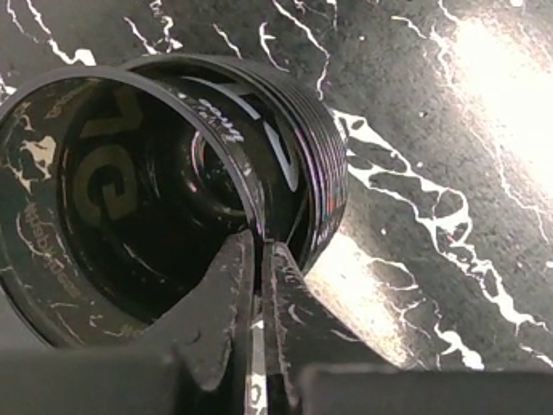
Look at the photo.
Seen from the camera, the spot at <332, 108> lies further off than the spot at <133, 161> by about 9.0 centimetres.
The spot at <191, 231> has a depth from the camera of 24.5 centimetres.
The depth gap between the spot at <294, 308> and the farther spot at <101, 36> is 23.1 centimetres.
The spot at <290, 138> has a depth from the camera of 19.0 centimetres.
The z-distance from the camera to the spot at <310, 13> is 31.4 centimetres.
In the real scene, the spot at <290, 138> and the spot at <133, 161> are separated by 7.1 centimetres, point to point.
